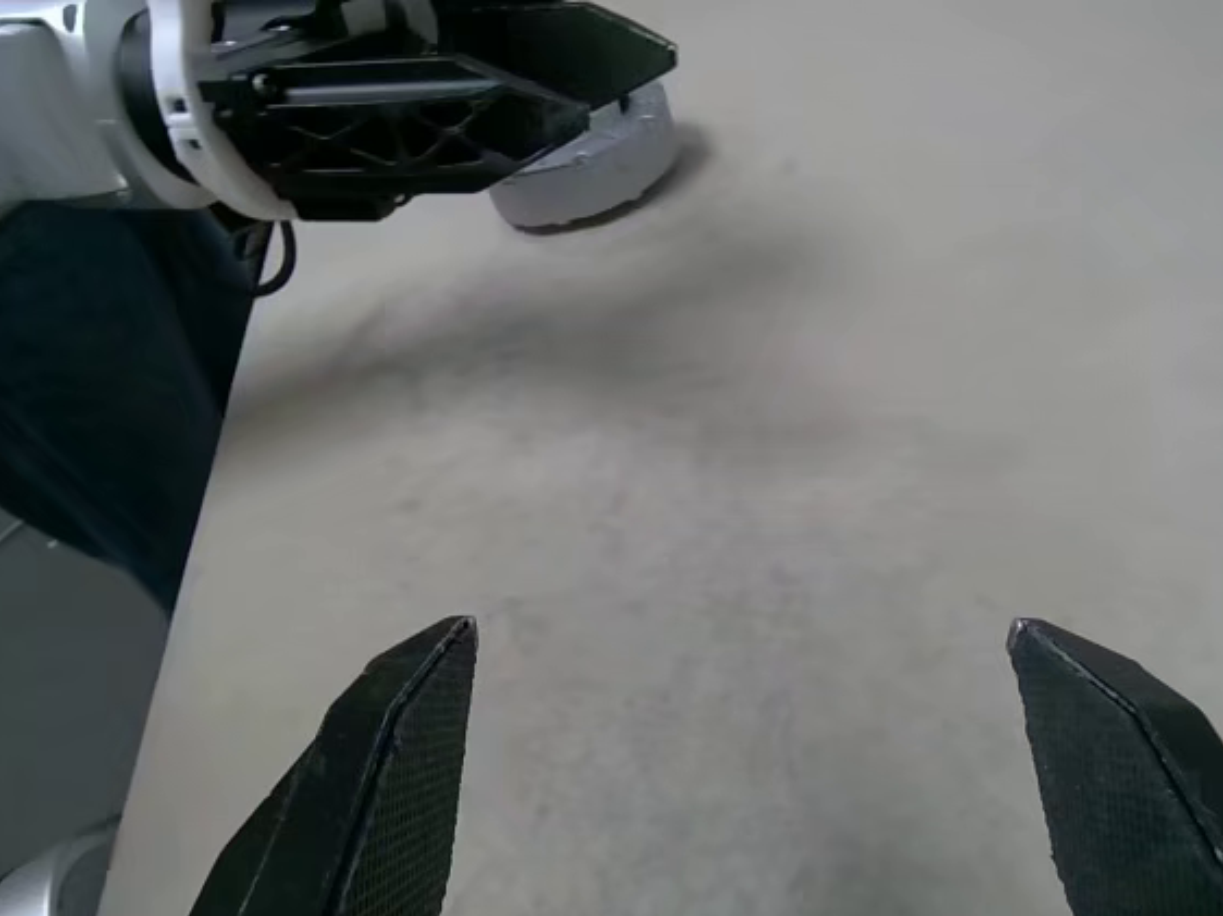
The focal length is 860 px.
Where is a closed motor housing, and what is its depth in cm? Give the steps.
Position in the image: (586, 159)
Endpoints: (498, 214), (675, 125)
Span in the image = sqrt((675 - 498)**2 + (214 - 125)**2) = 198 px
Physical span ~ 8.0 cm
Distance = focal length * physical span / span in the image = 860 * 8.0 / 198 = 34.7 cm
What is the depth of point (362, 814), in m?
0.069
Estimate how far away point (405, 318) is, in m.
0.331
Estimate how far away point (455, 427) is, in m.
0.279
